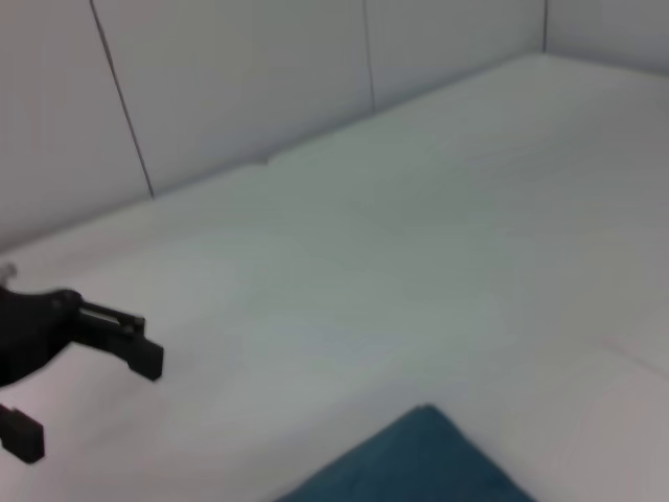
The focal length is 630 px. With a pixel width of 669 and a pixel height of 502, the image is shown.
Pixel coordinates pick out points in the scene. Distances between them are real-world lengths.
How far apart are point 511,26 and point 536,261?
59.5 centimetres

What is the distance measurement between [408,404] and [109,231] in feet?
1.462

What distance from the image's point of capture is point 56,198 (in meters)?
0.757

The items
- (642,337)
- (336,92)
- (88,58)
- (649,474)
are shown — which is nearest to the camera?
(649,474)

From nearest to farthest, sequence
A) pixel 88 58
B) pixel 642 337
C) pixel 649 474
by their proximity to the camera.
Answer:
pixel 649 474
pixel 642 337
pixel 88 58

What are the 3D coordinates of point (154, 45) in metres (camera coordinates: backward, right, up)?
(-0.733, -0.215, 0.238)

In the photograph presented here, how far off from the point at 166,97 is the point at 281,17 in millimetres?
177

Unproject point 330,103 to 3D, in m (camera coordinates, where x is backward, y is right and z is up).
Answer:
(-0.905, -0.015, 0.214)

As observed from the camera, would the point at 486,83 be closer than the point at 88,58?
No

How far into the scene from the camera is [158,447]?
458 mm

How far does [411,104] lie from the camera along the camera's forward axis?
0.966 m

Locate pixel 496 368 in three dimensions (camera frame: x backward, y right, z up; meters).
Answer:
(-0.481, 0.117, -0.088)

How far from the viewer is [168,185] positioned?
2.709ft

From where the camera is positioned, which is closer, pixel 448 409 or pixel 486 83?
pixel 448 409

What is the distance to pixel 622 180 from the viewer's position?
693 millimetres

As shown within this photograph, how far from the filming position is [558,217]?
0.649 metres

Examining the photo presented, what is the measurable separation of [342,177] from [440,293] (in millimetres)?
271

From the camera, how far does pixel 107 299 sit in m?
0.626

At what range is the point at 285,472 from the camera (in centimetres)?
42.5

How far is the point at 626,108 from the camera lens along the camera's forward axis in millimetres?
850

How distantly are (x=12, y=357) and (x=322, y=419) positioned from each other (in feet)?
0.715

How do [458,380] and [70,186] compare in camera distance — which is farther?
[70,186]

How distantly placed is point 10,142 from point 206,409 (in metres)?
0.414
